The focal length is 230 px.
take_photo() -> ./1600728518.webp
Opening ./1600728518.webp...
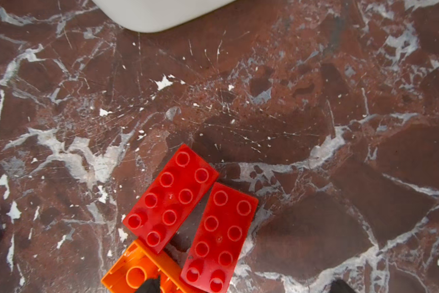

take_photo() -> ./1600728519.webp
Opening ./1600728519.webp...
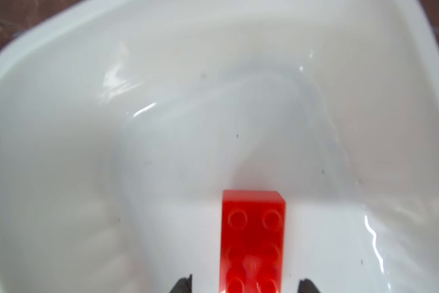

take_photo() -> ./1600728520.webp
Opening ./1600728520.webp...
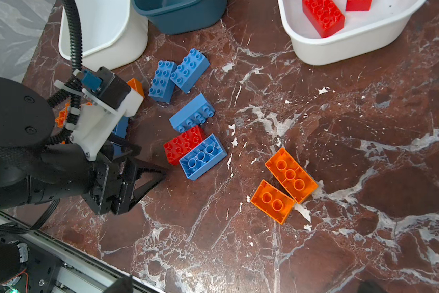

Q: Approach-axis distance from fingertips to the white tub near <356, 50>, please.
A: 0.255 metres
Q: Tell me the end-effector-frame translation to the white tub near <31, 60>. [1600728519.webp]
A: left: 0.069 metres, up: 0.081 metres and forward: 0.022 metres
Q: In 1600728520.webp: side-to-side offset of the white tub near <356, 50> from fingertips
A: right: 0.152 metres
